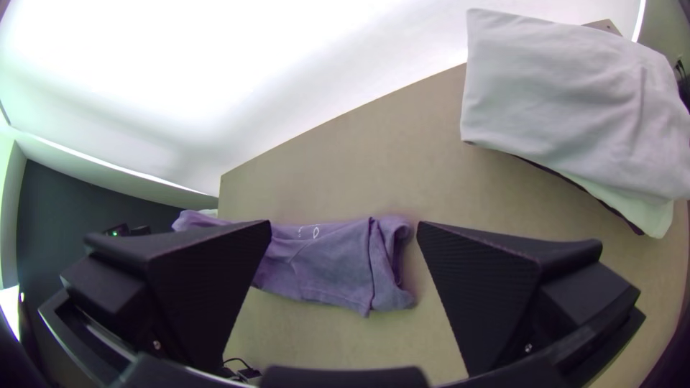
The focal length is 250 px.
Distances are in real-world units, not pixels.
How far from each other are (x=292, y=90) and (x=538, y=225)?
0.52 meters

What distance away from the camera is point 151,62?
1.199ft

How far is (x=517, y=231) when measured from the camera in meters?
0.26

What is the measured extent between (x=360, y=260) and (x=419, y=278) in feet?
0.33

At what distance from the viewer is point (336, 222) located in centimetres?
44.8

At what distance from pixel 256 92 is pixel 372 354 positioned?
57.8 cm

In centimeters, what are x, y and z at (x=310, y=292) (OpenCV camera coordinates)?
(-6.8, 24.6, 42.8)

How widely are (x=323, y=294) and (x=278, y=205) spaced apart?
0.834 ft

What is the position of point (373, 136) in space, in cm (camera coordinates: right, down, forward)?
(5.1, -5.1, 45.4)

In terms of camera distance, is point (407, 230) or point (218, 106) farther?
point (218, 106)

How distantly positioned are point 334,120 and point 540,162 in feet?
1.36

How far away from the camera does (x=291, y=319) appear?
46.1cm

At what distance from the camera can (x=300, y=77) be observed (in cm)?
48.8

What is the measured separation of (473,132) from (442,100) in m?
0.15

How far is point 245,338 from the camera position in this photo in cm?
55.0

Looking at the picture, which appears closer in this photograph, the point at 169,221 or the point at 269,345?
the point at 269,345

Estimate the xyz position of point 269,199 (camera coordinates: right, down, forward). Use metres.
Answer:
(-0.195, 0.090, 0.611)

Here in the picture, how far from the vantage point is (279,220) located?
1.851 feet

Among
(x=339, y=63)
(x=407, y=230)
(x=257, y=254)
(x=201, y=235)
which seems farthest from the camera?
(x=339, y=63)

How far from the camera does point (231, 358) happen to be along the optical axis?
57.1 centimetres

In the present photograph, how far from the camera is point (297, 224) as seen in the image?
1.700 feet

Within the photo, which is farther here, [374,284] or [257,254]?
[374,284]

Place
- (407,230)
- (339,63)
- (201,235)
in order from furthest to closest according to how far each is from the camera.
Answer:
(339,63) > (407,230) > (201,235)
